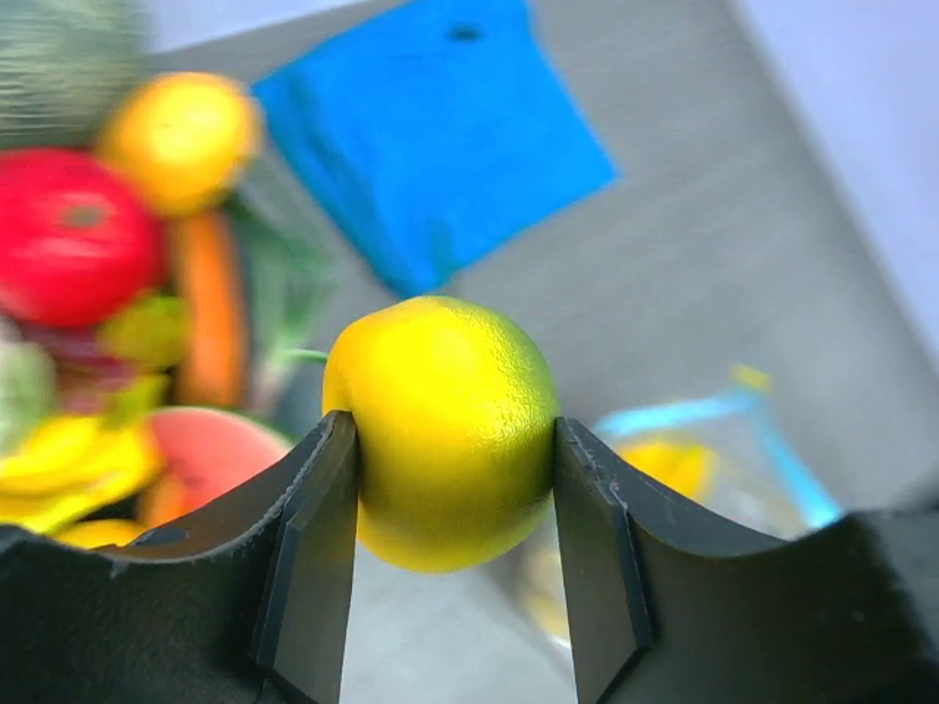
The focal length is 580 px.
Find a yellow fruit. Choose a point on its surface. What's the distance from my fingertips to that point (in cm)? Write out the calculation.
Where the fingertips would meet: at (457, 425), depth ≈ 14.9 cm
Yellow fruit: at (445, 385), depth ≈ 12.9 cm
Forward = object depth - fingertip depth = 12.9 - 14.9 = -2.0 cm
Right of the fingertips ≈ -0.2 cm
Down from the fingertips ≈ -1.2 cm
Total distance = √(forward² + right² + down²) = √((-2.0)² + (-0.2)² + (-1.2)²) = 2.3 cm
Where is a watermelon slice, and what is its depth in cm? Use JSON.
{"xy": [213, 448], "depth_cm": 28.9}
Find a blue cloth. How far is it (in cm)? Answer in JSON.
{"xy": [429, 125], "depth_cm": 46.4}
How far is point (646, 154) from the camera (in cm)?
55.7
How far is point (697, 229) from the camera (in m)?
0.56
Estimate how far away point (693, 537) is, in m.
0.07
